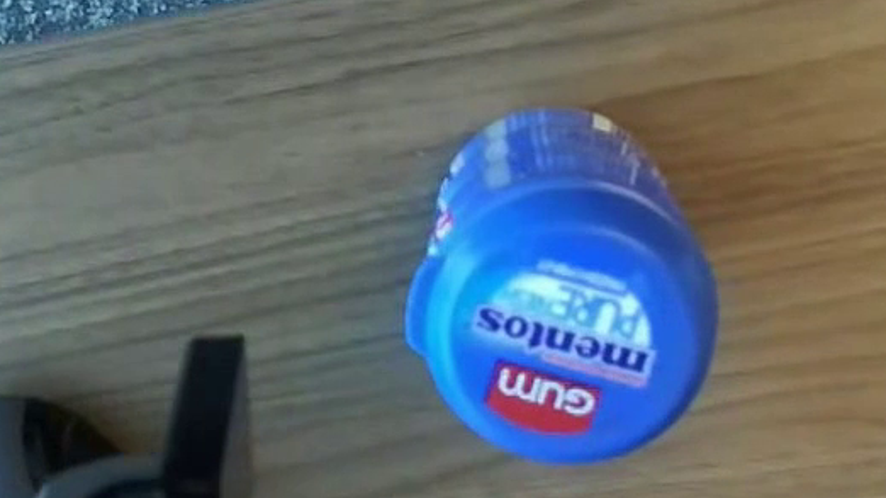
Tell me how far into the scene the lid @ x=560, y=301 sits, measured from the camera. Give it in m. Depth: 0.223 m.
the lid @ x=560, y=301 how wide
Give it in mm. That'd be about 54 mm.
